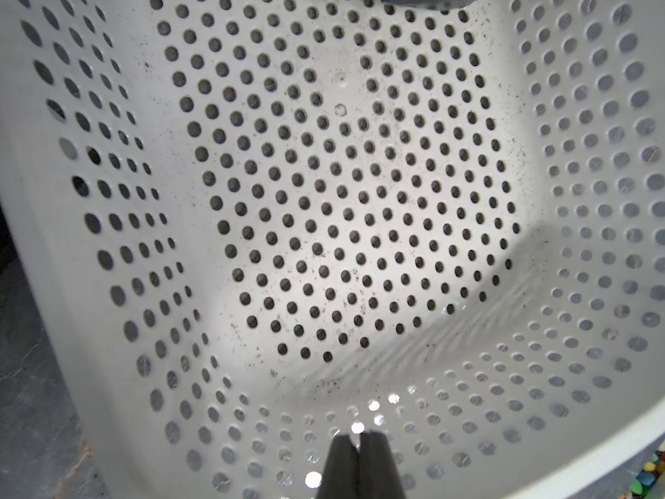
How far from the camera would you say the spot at (323, 62) is? Tell me briefly.
Answer:
Somewhere near 19.5 cm.
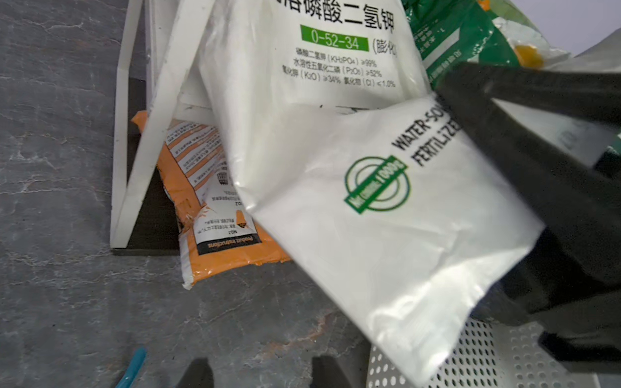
How far from the camera would you say the spot at (450, 203) is? Tell me briefly.
Answer:
Somewhere near 9.8 cm.
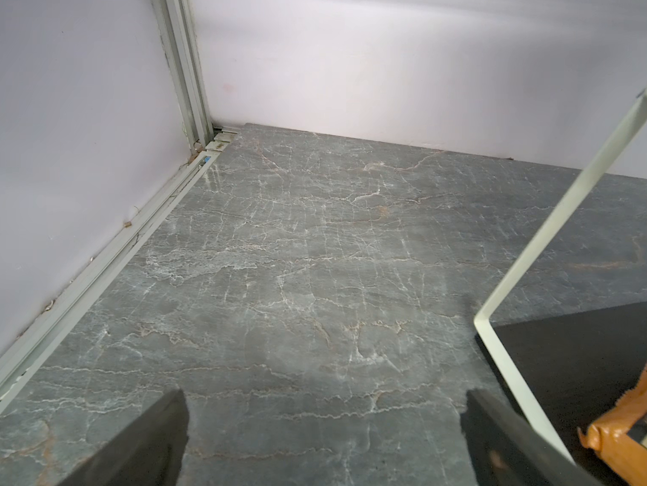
How far from the camera would you say the spot at (290, 400) is? Tell me briefly.
Answer:
Somewhere near 18.3 cm.
